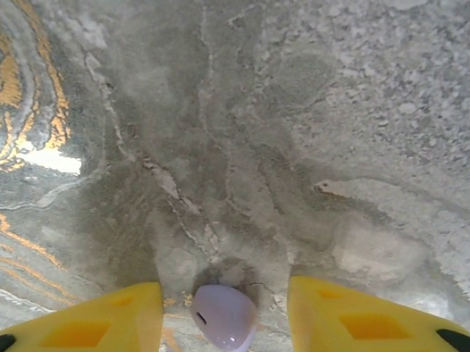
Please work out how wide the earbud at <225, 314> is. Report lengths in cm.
1.4 cm, roughly.

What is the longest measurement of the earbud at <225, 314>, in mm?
I make the earbud at <225, 314> about 20 mm.

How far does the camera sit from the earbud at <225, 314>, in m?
That's 0.084 m.

